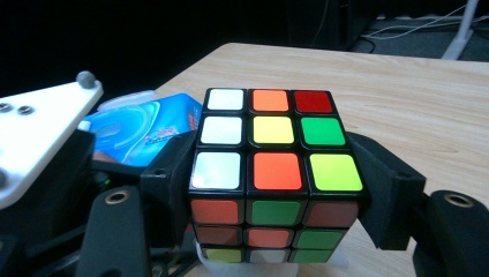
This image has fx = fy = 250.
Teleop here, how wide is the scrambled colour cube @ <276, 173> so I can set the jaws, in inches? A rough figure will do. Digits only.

2

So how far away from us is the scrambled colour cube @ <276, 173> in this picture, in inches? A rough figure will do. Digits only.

3

